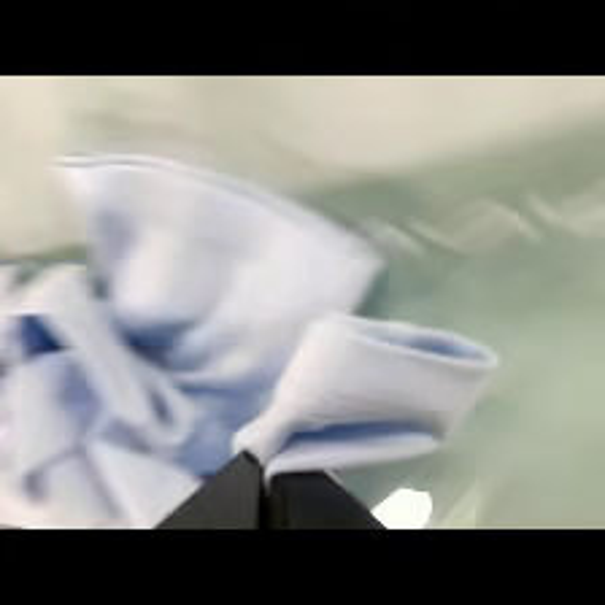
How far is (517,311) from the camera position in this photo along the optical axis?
193 millimetres

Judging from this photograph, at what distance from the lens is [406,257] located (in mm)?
212

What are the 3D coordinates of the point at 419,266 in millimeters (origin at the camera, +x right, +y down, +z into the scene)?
(53, -24, 210)

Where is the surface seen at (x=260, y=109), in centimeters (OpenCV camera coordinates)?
(-0.1, -8.2, 22.5)

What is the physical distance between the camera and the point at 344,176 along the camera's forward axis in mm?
215

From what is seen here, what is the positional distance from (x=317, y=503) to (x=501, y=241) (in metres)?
0.101

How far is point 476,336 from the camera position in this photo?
20.4 centimetres

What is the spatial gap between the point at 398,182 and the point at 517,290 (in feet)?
0.168

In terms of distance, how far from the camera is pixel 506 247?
0.188 m

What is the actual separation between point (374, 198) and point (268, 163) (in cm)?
4.6

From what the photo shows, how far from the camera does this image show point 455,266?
20.1 centimetres

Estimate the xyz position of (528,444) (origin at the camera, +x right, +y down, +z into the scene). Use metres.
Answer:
(0.088, 0.036, 0.206)

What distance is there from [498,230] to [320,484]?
0.095 metres

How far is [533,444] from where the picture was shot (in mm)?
205

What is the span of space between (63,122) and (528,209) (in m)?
0.224

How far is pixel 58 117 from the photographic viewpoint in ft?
0.997

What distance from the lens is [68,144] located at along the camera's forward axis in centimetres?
30.8

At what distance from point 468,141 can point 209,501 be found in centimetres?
12.3
